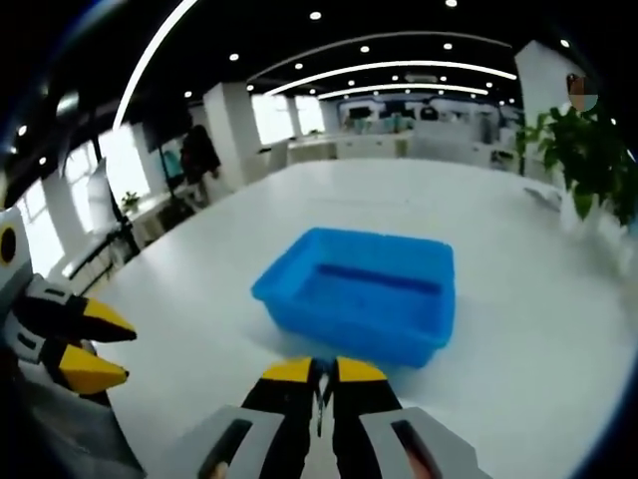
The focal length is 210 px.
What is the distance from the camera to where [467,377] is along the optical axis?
123 millimetres

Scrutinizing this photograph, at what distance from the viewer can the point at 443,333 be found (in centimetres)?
11.7

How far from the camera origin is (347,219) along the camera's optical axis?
39.8 cm

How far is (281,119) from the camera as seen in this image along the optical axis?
4615 millimetres

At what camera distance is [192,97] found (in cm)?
258.6

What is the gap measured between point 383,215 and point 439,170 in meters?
0.46

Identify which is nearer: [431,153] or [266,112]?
[431,153]

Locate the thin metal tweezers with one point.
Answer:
(321,394)

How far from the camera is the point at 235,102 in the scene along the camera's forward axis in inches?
109.25

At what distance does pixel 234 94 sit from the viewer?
2679 mm

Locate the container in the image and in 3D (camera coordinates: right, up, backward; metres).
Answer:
(363, 284), at (0.048, -0.034, -0.240)

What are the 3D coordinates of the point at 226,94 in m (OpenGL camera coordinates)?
(-1.610, 2.730, -2.546)

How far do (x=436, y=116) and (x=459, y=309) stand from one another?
533.2 cm

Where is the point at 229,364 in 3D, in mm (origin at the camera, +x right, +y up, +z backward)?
(-91, -108, -175)

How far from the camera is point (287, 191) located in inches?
25.48

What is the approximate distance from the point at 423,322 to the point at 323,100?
6.52 m

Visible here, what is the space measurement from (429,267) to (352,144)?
2570 mm

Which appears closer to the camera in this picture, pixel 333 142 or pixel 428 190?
pixel 428 190

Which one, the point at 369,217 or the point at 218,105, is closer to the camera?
the point at 369,217
